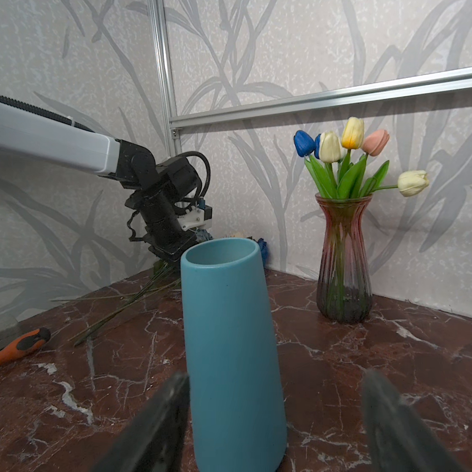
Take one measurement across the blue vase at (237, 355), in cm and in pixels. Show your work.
Actual size ≈ 8.3 cm
Endpoints: (186, 360), (276, 352)
Size in pixels = √((276 - 186)² + (360 - 352)²) = 90 px
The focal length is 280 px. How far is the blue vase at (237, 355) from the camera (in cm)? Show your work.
Depth = focal length × actual size / size in pixels = 280 × 8.3 / 90 = 25.8 cm
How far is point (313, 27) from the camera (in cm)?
61.3
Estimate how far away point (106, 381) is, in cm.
42.2
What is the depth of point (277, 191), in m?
0.759
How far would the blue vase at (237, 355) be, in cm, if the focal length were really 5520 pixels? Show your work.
Depth = focal length × actual size / size in pixels = 5520 × 8.3 / 90 = 509.1 cm
